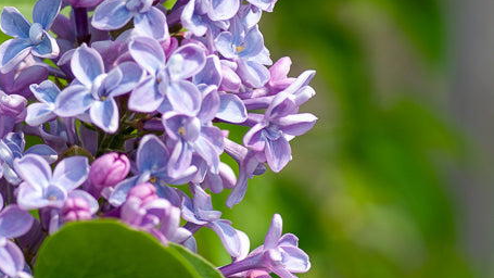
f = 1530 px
Report the depth value at the four-petaled flower at x=28, y=33. Report lengths in centimetres. Answer in JSON. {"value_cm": 30.7}
What's the range from the camera to the light purple floret at x=96, y=89, in centimetres? Answer in JSON. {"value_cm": 28.3}
Any idea how far the four-petaled flower at x=28, y=33 is from point x=7, y=142, in centimetres? Answer in JSON. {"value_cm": 2.8}
